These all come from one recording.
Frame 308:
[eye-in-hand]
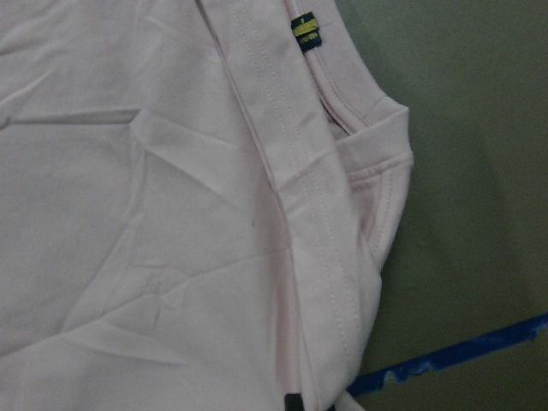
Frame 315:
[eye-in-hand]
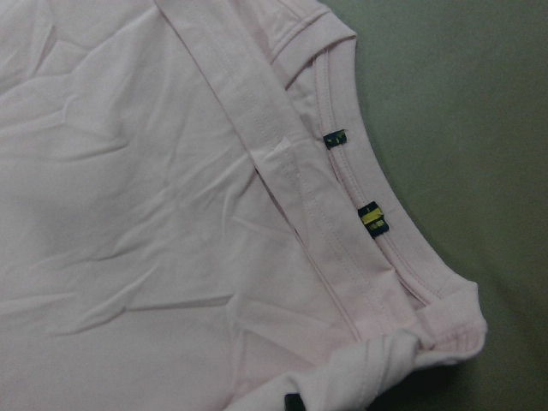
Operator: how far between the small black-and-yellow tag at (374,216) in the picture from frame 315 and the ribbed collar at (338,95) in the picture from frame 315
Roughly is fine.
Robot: Approx. 0.07 metres
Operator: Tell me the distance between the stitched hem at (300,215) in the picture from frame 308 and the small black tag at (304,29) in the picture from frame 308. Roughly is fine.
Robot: Approx. 0.09 metres
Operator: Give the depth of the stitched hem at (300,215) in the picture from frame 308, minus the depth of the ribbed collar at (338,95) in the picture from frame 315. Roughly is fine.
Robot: -0.05 metres
